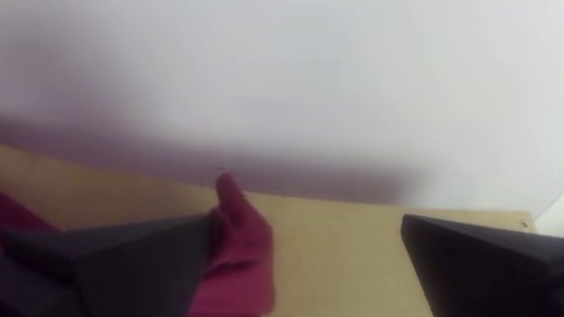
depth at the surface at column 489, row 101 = 11.6 in
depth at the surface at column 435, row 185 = 16.6 in
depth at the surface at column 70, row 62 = 12.3 in
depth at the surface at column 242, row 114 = 14.0 in
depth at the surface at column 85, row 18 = 10.4 in
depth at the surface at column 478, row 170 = 15.2 in
